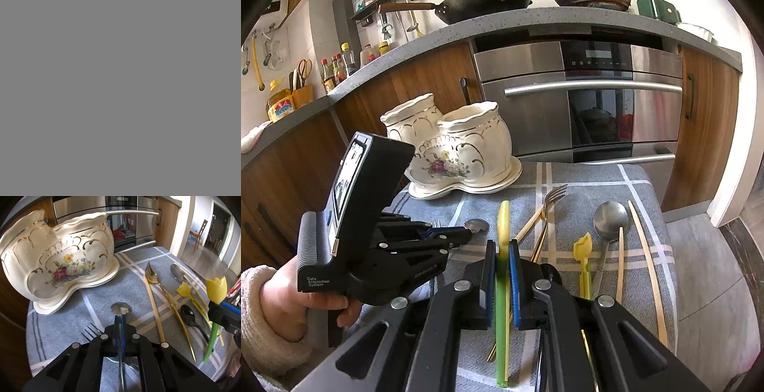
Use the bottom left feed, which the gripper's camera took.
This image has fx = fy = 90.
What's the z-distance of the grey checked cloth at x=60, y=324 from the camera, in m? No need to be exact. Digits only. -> 0.12
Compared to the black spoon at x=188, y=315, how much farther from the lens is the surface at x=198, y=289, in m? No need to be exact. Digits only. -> 0.04
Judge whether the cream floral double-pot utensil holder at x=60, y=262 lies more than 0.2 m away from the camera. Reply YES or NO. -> NO
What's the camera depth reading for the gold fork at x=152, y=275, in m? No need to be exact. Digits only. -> 0.16
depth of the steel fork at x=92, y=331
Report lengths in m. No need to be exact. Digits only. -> 0.12
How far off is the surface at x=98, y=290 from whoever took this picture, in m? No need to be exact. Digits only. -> 0.16
